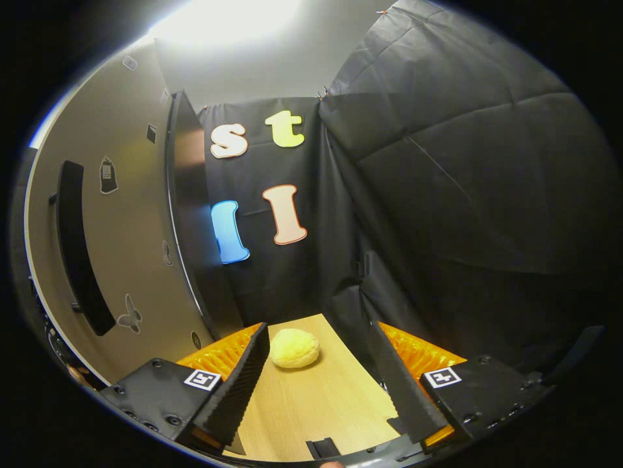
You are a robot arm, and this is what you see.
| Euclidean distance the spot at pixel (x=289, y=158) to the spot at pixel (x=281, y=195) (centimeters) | 22 |
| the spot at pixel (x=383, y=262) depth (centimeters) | 89 |
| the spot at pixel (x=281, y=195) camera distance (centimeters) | 96 |
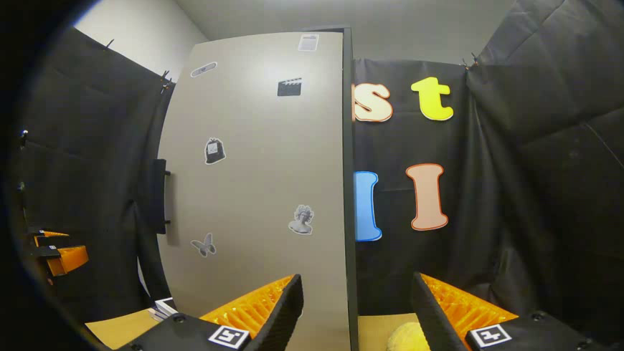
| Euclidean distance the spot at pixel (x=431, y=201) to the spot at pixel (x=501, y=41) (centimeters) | 83 |
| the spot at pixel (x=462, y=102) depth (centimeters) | 88 |
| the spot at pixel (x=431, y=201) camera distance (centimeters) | 82 |
